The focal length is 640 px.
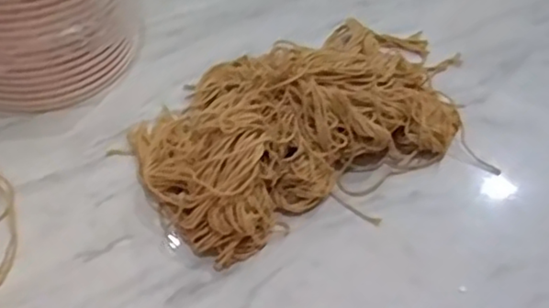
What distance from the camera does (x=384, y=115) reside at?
48.4 cm

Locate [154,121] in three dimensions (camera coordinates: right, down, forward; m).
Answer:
(-0.097, -0.026, 0.521)

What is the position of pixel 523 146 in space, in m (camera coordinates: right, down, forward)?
(0.201, -0.006, 0.526)

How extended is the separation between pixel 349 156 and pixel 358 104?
3.9 cm

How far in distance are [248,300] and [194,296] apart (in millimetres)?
36

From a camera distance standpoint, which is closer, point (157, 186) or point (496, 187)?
point (157, 186)

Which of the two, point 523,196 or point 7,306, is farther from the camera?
point 523,196

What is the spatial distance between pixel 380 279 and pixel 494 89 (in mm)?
216

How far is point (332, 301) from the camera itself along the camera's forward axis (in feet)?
1.43

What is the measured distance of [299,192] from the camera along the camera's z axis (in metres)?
0.47

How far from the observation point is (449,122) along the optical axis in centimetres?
50.6

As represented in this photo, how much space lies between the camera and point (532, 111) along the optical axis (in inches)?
21.44

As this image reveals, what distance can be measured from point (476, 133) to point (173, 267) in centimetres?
26.7

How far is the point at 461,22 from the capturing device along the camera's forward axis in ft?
2.02

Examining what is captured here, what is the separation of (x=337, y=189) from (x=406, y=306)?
0.10 meters

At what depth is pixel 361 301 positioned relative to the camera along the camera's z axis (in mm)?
438

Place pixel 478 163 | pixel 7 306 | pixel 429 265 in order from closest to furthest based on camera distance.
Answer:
pixel 7 306, pixel 429 265, pixel 478 163

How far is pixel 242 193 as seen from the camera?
422 mm

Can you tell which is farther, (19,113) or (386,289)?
(19,113)

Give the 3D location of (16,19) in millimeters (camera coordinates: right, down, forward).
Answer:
(-182, -95, 449)

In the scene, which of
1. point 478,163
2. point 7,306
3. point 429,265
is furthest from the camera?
point 478,163

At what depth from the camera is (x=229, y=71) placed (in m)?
0.51

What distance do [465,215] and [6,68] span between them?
36.3cm
